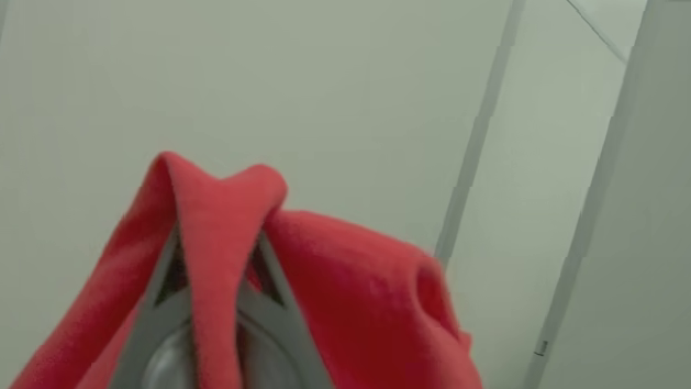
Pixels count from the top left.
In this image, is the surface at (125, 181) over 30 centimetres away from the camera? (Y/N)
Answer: Y
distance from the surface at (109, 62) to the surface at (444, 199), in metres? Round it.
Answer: about 0.78 metres
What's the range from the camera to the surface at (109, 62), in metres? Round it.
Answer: about 0.60 metres
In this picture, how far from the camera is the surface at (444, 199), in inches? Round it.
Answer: about 47 inches
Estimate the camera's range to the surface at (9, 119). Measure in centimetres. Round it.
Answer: about 53 centimetres
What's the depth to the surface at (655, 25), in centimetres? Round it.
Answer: about 103 centimetres
